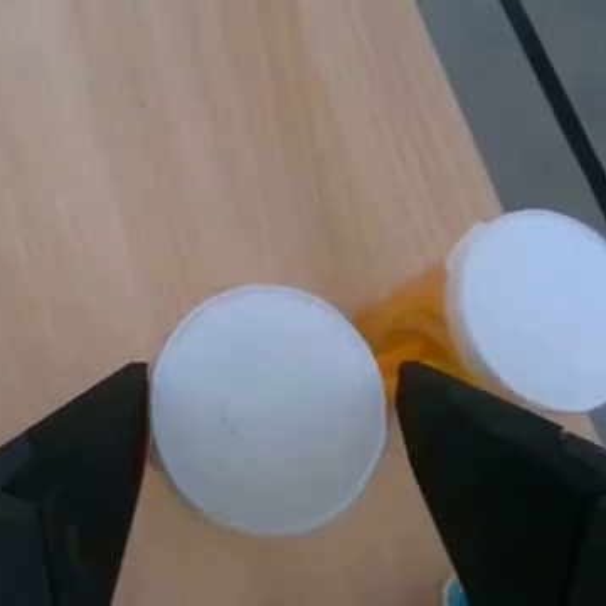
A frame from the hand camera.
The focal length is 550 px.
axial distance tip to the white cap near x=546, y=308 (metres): 0.009
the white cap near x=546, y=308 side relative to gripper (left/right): right
